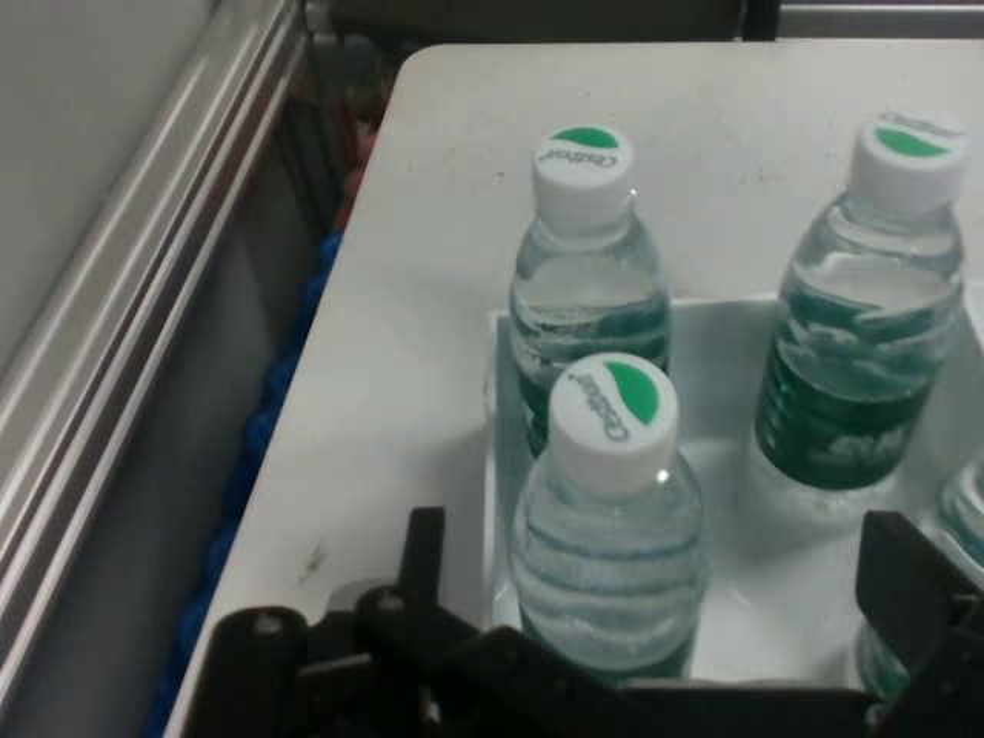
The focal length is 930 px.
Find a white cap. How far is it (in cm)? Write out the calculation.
Pixel: (612, 403)
Edges: (611, 493), (616, 354)
Apparent span = √((616 − 611)² + (493 − 354)²) = 139 px
Physical span ≈ 3.5 cm
Depth = focal length × physical span / apparent span = 930 × 3.5 / 139 = 23.4 cm
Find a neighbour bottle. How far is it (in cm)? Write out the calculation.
Pixel: (606, 552)
Edges: (514, 519), (701, 519)
Apparent span = 701 − 514 = 187 px
Physical span ≈ 5.3 cm
Depth = focal length × physical span / apparent span = 930 × 5.3 / 187 = 26.4 cm
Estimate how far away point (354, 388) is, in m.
0.48
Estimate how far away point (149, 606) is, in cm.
69.8
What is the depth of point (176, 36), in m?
0.74
